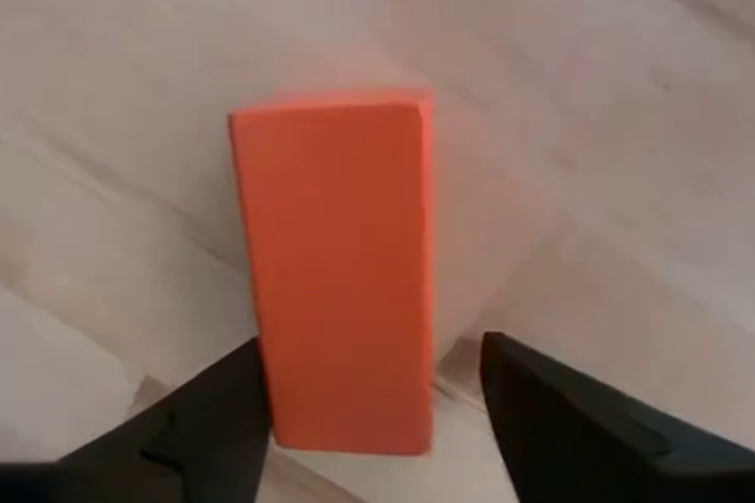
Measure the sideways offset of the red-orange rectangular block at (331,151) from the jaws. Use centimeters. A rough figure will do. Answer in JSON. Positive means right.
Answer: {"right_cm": -1}
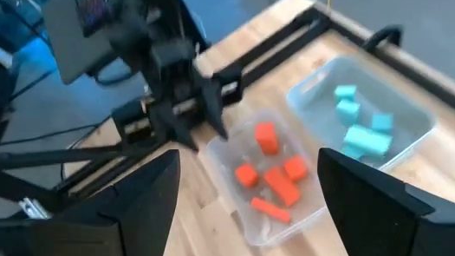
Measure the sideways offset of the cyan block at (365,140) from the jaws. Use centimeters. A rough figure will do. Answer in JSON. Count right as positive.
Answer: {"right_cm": 21}
